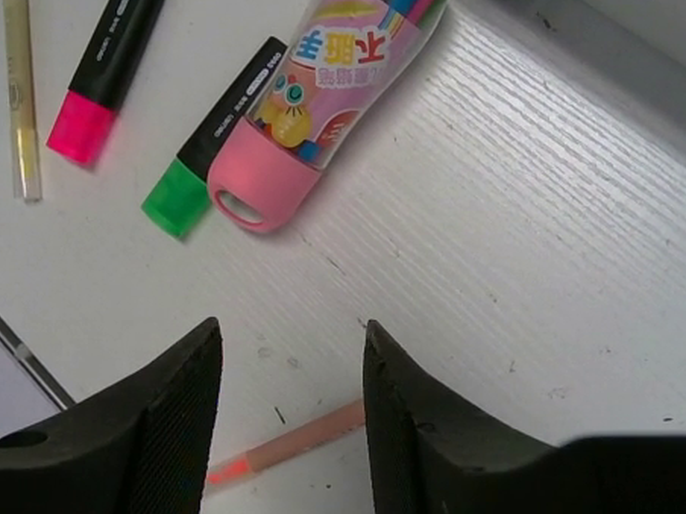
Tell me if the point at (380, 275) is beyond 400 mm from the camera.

no

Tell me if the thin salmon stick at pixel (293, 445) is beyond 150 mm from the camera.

yes

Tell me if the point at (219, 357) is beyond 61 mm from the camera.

yes

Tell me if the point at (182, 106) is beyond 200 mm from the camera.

yes

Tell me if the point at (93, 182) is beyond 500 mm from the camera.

no

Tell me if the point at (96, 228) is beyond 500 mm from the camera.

no

